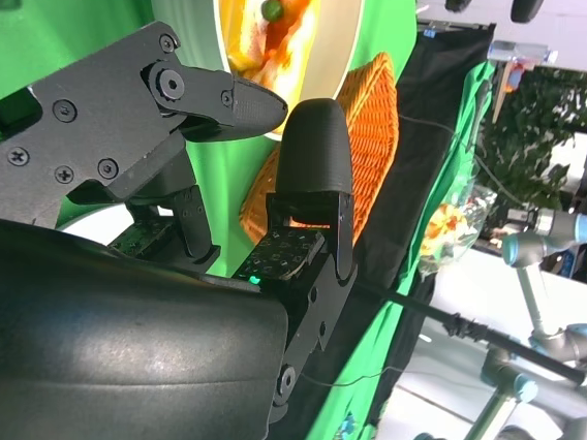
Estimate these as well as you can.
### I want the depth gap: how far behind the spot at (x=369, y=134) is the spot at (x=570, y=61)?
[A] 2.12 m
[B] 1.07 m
[A] 2.12 m

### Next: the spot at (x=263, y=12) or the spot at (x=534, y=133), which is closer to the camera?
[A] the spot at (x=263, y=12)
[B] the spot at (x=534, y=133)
[A] the spot at (x=263, y=12)

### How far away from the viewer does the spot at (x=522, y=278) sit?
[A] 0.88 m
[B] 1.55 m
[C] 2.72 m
[B] 1.55 m

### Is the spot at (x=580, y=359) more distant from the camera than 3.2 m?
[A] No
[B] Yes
[A] No

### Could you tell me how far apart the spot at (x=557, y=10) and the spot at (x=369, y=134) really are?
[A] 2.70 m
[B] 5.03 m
[A] 2.70 m

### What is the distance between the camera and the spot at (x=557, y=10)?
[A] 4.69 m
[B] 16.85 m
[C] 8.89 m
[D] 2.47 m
[D] 2.47 m

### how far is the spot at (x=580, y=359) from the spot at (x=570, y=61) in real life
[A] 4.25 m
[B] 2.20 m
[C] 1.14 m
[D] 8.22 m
[B] 2.20 m

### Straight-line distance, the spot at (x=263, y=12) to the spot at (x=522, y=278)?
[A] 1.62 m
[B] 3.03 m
[A] 1.62 m

